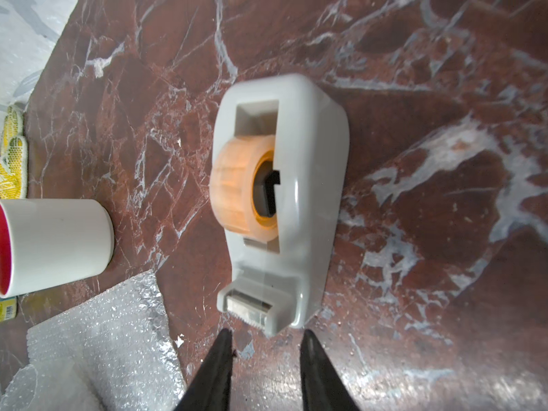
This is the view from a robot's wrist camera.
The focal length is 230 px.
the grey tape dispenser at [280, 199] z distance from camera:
10 centimeters.
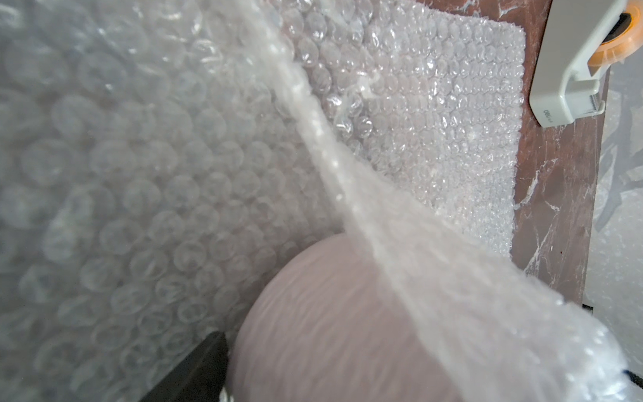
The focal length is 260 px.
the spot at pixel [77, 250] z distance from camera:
8 centimeters.
